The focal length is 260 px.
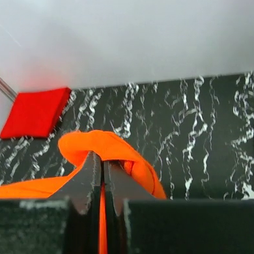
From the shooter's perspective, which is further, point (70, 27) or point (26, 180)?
point (26, 180)

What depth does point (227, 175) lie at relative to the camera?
0.603 m

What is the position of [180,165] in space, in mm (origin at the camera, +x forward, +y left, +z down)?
(654, -132, 97)

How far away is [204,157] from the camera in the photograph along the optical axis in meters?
0.644

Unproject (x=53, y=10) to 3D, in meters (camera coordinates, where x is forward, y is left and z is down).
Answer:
(0.680, 0.202, -0.321)

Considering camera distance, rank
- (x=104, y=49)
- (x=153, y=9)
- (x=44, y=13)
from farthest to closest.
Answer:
(x=104, y=49) > (x=44, y=13) > (x=153, y=9)

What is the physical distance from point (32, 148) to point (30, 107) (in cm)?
18.5

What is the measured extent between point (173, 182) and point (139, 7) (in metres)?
0.438

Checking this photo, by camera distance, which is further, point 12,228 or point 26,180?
point 26,180

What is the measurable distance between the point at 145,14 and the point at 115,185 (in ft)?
2.090

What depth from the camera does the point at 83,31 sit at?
726mm

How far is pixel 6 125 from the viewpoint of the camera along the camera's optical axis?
96.2 cm

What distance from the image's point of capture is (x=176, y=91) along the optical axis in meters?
0.795

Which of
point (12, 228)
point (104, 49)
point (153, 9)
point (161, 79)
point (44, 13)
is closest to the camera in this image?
point (12, 228)

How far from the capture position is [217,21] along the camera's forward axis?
632 millimetres

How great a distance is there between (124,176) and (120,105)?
745mm

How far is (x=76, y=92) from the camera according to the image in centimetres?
95.9

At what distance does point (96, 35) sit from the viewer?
2.397 ft

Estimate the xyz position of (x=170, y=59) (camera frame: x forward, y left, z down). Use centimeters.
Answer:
(76.0, -12.8, -19.9)

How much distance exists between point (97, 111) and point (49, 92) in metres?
0.249

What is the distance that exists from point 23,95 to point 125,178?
3.390 feet

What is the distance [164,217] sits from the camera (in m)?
0.034

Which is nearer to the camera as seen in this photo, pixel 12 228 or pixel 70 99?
pixel 12 228
